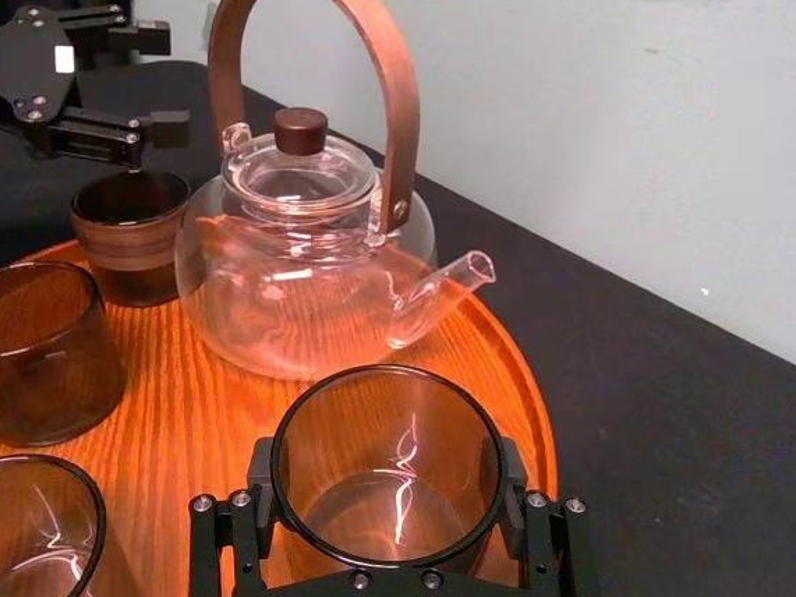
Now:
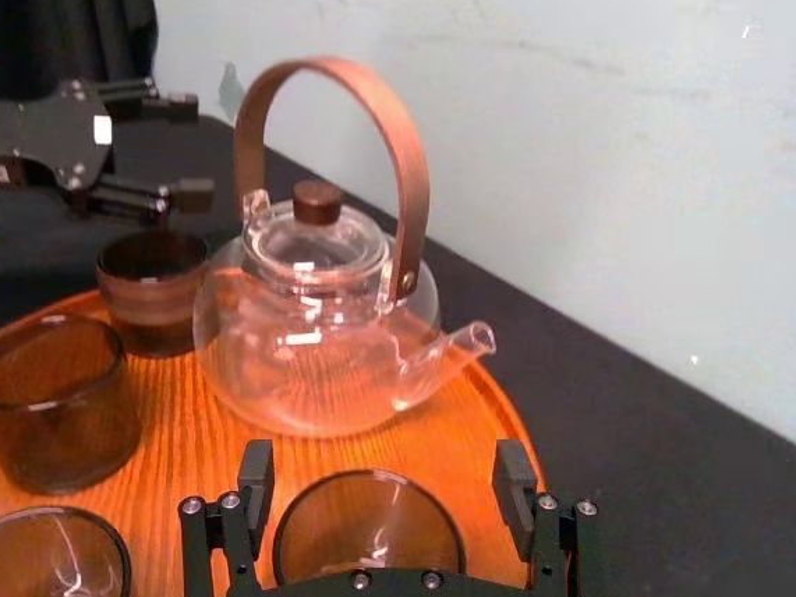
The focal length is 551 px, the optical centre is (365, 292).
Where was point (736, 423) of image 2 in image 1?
[748, 354]
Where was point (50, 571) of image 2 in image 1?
[30, 523]
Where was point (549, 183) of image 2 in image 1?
[551, 110]
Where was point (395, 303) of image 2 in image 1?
[387, 235]
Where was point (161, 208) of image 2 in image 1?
[131, 140]
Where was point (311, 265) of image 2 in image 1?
[297, 198]
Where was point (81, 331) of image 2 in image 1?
[54, 276]
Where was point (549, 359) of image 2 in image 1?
[553, 295]
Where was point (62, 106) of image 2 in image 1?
[19, 35]
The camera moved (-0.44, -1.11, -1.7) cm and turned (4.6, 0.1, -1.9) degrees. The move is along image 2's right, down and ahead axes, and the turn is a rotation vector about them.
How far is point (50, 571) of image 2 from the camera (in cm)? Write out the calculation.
In image 1: (30, 523)
Lens distortion: small
With the camera's turn undone = (30, 523) rotated by (-4.6, -0.1, 1.9) degrees = (8, 565)
Disparity in x = 8 − 50 = -42 px
Pixels from centre = 8 − 365 = -357 px
Depth = (focal length × move right − pixels from centre × move ahead) / disparity = (551 × (-0.44) − (-357) × (-1.7)) / (-42) = (-242.44 − 606.9) / (-42) = -849.34 / (-42) = 20.2 cm
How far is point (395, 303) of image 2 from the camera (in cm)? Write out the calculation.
In image 1: (387, 235)
Lens distortion: small
With the camera's turn undone = (387, 235) rotated by (-4.6, -0.1, 1.9) degrees = (387, 280)
Disparity in y = 280 − 303 = -23 px
Pixels from centre = 280 − 292 = -12 px
Depth = (focal length × move down − pixels from centre × move ahead) / disparity = (551 × (-1.11) − (-12) × (-1.7)) / (-23) = (-611.61 − 20.4) / (-23) = -632.01 / (-23) = 27.5 cm
